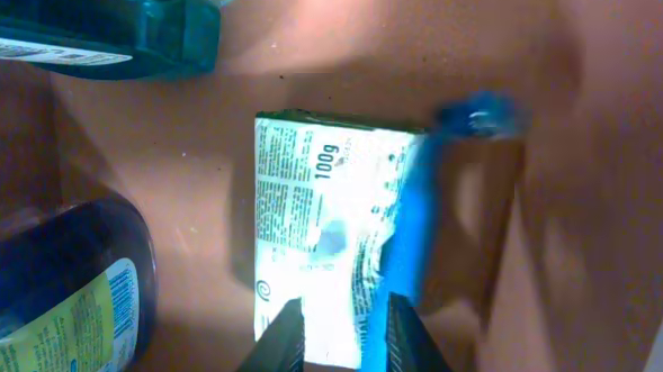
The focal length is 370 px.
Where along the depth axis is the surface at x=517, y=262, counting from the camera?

0.122 m

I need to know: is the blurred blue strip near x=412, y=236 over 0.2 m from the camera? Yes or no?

No

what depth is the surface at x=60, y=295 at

0.116 m

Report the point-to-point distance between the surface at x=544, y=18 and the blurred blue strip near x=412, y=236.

0.085 m

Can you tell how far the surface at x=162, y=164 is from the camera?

0.152 m

